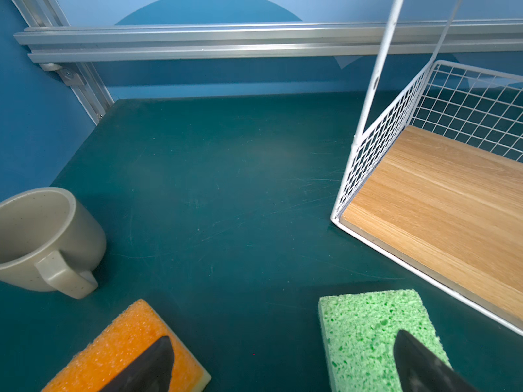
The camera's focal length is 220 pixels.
**Question:** Distance of the beige mug from the lens? (Unit: mm) Number only.
**Answer:** 179

**Question:** How far are the pincers' tips from the green sponge at <363, 320>? (Unit: mm) Number only.
**Answer:** 77

**Question:** The orange sponge at <139, 327>, relative to the gripper: left side or right side?
**Answer:** left

**Question:** Question for the scene: gripper goes 17 mm ahead in its facing direction — is the orange sponge at <139, 327> still beyond it? Answer yes or no.
**Answer:** yes

**Question:** Is the beige mug located at the right of the gripper, in this picture? Answer yes or no.
**Answer:** no

